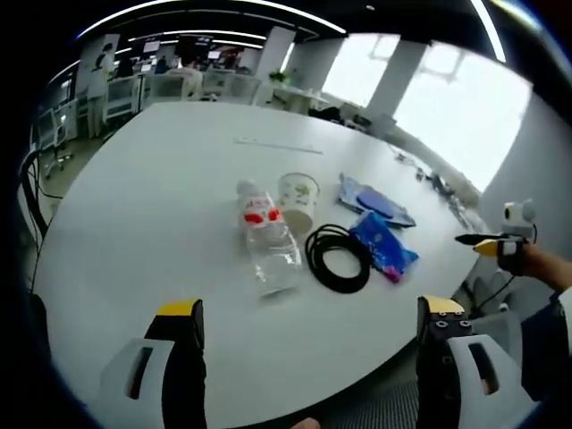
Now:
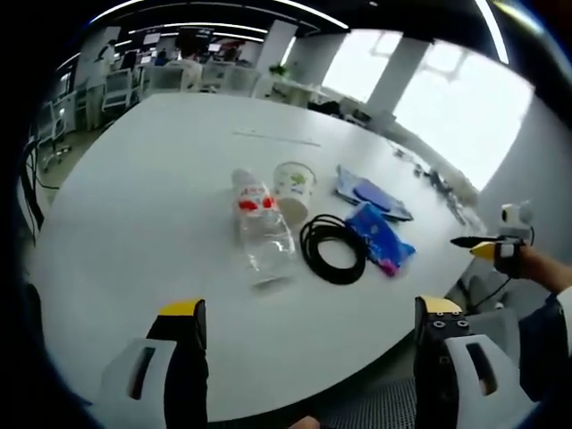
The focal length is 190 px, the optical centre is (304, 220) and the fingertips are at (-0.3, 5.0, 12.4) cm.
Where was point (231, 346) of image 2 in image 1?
[234, 353]
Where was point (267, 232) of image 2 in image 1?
[273, 245]
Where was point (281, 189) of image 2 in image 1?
[285, 200]
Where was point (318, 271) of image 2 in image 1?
[324, 280]
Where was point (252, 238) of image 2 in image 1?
[258, 249]
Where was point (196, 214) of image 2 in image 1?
[201, 225]
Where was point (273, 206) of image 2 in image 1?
[279, 218]
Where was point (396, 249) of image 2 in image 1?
[400, 256]
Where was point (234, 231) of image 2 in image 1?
[240, 243]
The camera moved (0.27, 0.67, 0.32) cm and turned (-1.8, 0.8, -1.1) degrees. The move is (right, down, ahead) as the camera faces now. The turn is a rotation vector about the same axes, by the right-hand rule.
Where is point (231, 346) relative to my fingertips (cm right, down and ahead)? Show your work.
In image 1: (234, 353)
Lens distortion: too large to triangulate
Depth ≈ 14.6 cm
Right of the camera ≈ -7.2 cm
Down from the camera ≈ 12.3 cm
From the fingertips = (right, down, depth) − fingertips = (-7.2, 12.3, 14.6) − (-0.3, 5.0, 12.4) = (-6.9, 7.3, 2.2) cm
Would the fingertips close on that exact spot? no
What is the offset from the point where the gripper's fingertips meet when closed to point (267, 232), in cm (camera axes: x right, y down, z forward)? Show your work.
In image 1: (273, 245)
Lens distortion: small
Corrected for the turn = (273, 245) rotated by (1.8, -0.8, 1.1) degrees = (270, 238)
Parallax in y = 238 − 232 = 6 px, too small to triangulate
Depth ≈ 21.4 cm
Right of the camera = (x − centre x) × depth ÷ focal length = (267 − 304) × 21.4 ÷ 190 = -4.2 cm
Down from the camera = (y − centre y) × depth ÷ focal length = (232 − 220) × 21.4 ÷ 190 = 1.4 cm
From the fingertips = (right, down, depth) − fingertips = (-4.2, 1.4, 21.4) − (-0.3, 5.0, 12.4) = (-3.9, -3.6, 9.0) cm
Would the fingertips close on that exact spot? no
